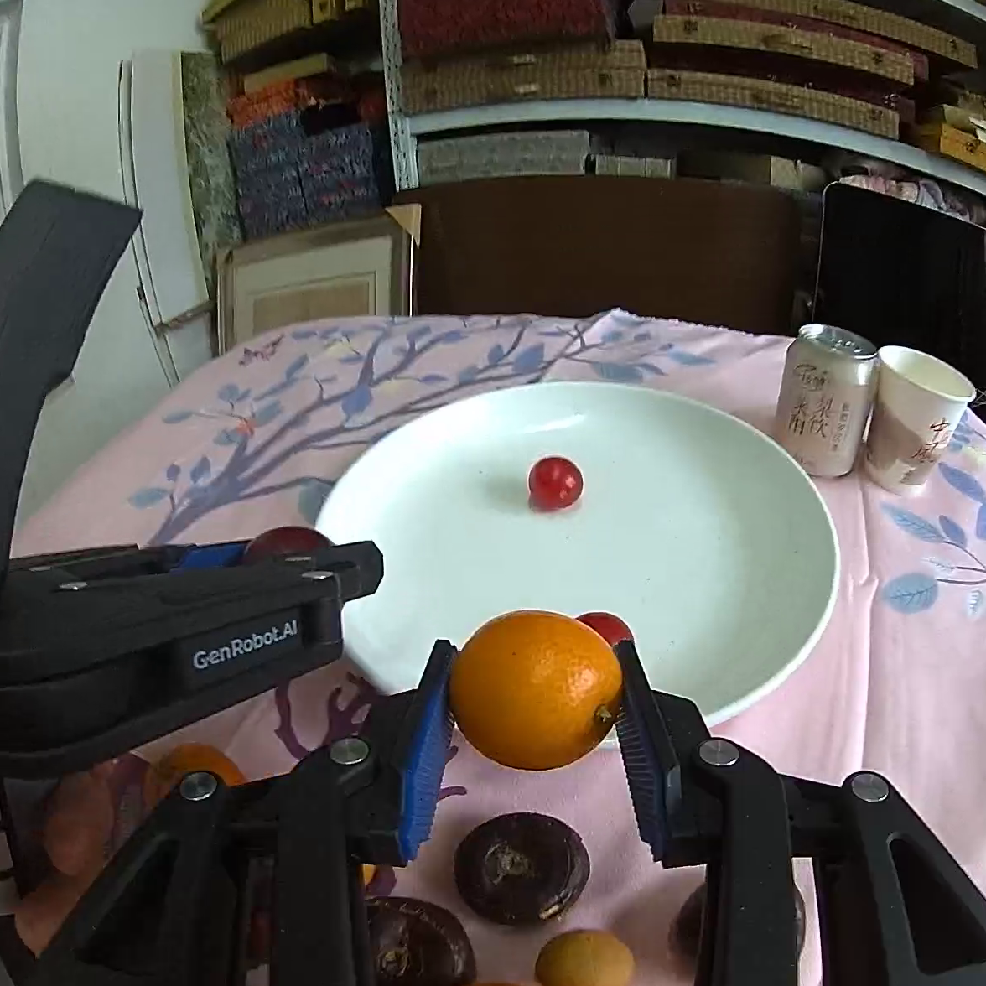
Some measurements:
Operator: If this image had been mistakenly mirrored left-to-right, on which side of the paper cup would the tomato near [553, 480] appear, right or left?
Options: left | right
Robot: right
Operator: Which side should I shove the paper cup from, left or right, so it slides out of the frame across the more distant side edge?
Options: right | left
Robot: right
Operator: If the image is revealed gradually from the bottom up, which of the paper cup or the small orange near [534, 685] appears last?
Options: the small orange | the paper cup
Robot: the paper cup
